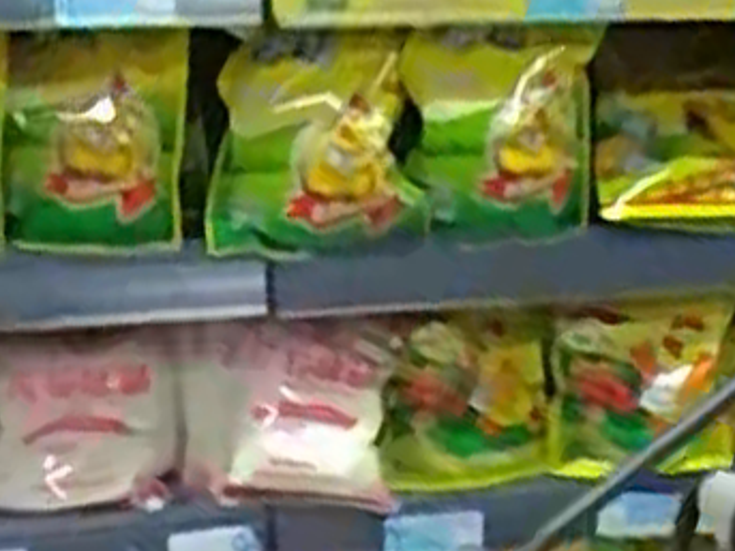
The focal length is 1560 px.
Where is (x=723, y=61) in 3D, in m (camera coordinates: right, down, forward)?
(0.246, -0.148, 1.068)

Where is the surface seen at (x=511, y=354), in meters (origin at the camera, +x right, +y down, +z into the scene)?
(0.117, 0.065, 1.269)

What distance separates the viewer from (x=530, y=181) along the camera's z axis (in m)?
1.17

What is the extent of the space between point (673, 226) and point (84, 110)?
0.43m

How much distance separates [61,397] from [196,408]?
0.345 feet

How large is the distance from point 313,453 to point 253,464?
1.86 inches

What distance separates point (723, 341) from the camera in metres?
1.21

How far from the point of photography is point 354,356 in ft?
4.00

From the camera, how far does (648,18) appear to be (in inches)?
42.23

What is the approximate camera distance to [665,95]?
115.4 centimetres

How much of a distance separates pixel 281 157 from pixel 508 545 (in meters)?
0.36

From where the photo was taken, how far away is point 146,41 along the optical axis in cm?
110.6

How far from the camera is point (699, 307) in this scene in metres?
1.19

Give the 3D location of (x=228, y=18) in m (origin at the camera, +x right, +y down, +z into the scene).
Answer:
(-0.096, -0.177, 1.073)

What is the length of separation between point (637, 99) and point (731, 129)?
3.01 inches

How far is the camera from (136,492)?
48.08 inches

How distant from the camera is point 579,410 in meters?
1.26

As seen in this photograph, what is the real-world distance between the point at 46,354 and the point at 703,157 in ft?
1.72
